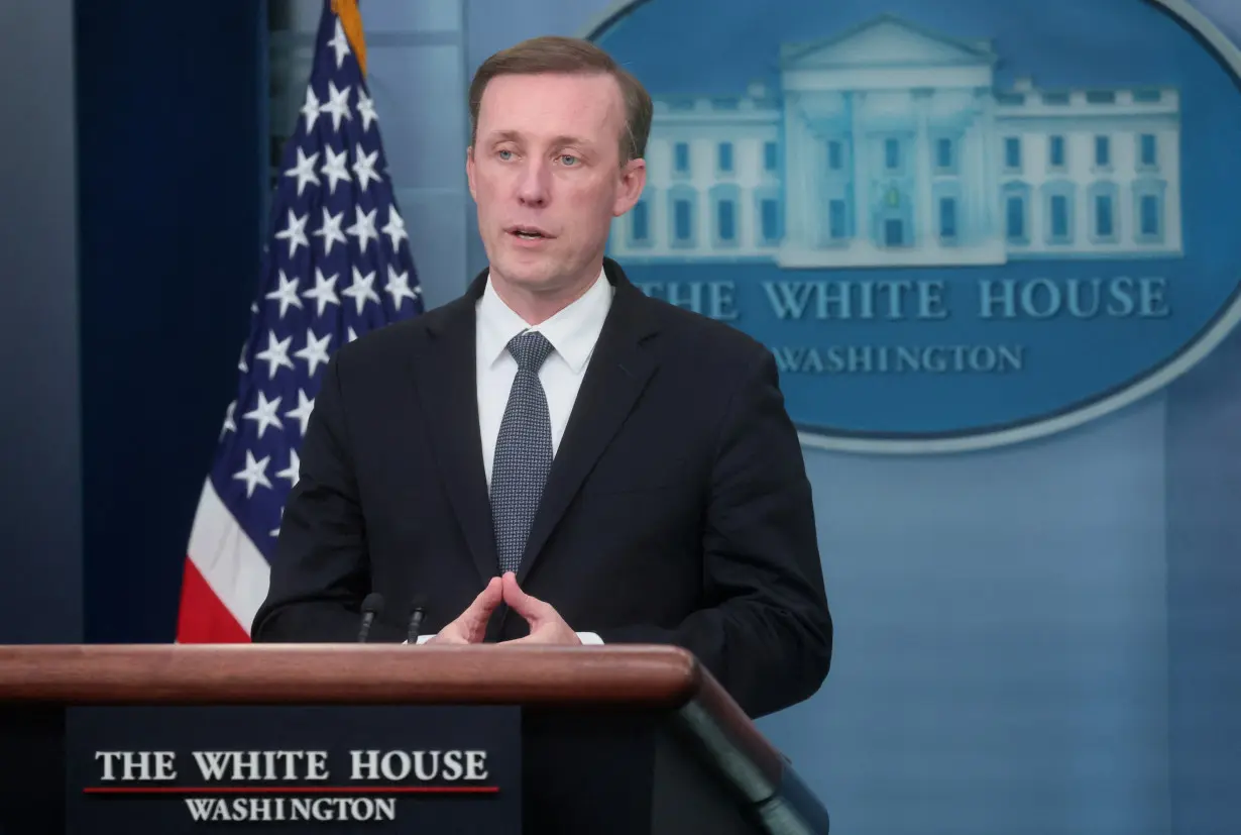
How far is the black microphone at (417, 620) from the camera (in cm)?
493.1
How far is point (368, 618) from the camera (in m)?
4.970
